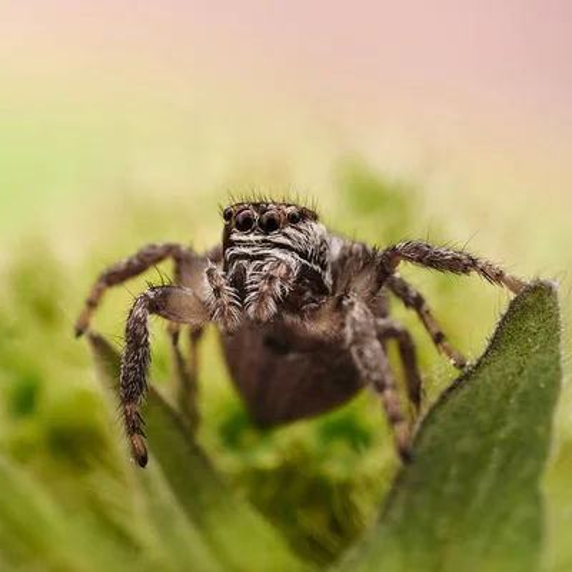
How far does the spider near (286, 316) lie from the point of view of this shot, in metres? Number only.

0.046

